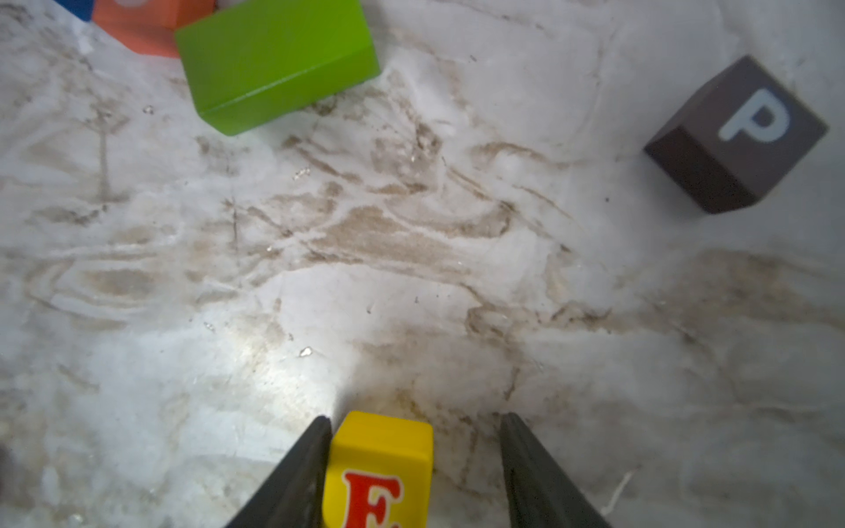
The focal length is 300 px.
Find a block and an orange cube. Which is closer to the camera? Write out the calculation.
Block: at (376, 490), depth ~ 7.8 cm
Orange cube: at (142, 23), depth ~ 9.8 cm
Depths: 7.8 < 9.8
Closer: block
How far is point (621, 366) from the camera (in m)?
0.10
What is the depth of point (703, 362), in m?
0.10
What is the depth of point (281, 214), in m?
0.11
